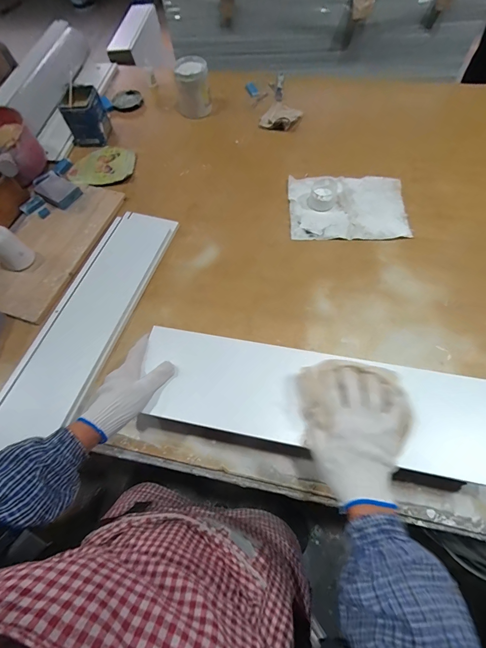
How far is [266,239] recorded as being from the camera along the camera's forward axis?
722 millimetres

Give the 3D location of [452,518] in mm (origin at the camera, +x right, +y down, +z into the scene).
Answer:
(313, 291, 459)

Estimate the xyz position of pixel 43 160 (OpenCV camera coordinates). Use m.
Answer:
(-0.559, -0.457, 0.859)

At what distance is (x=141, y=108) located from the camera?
0.986 m

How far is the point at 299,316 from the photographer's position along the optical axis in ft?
2.091

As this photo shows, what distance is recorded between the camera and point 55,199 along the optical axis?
0.798m

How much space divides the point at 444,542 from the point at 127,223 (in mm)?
1116

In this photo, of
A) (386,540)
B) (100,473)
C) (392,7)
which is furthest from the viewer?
(392,7)

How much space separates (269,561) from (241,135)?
101.2cm

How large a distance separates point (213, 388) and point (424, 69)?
5.491 feet

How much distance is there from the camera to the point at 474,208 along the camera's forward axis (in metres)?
0.741

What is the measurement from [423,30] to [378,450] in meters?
1.675

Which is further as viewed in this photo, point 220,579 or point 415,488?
point 415,488

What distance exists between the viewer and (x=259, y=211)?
77.8cm

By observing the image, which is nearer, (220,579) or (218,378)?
(220,579)

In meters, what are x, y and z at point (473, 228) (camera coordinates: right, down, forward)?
(0.528, -0.220, 0.704)

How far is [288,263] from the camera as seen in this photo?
0.686 metres

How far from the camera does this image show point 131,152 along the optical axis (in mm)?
895

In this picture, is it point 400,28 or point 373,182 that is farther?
point 400,28

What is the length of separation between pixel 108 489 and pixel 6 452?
0.846 metres

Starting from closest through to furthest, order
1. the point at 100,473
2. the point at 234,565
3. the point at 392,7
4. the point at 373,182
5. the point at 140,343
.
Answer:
the point at 234,565 → the point at 140,343 → the point at 373,182 → the point at 100,473 → the point at 392,7

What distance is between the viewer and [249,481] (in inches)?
20.16

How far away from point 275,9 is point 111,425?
64.55 inches
